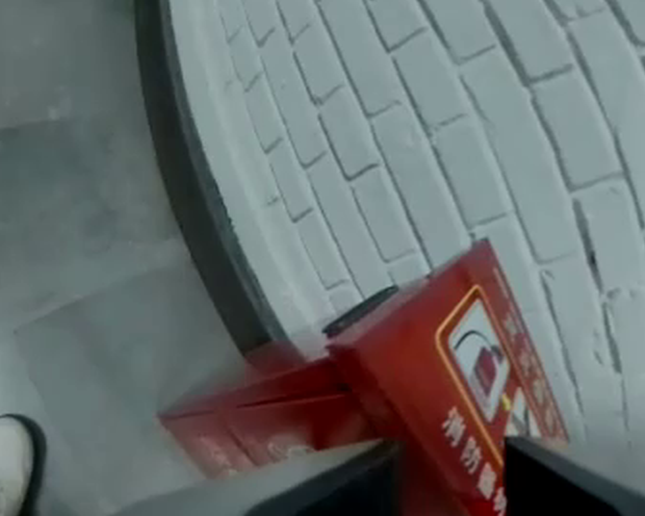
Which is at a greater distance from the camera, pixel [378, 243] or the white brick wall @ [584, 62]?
pixel [378, 243]

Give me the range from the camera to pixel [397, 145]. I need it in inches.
12.4 inches

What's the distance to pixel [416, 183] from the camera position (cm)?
30.8 centimetres

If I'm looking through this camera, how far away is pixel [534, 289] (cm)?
24.2 centimetres

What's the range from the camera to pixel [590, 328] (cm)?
20.5 centimetres

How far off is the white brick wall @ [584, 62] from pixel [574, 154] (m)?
0.090 metres

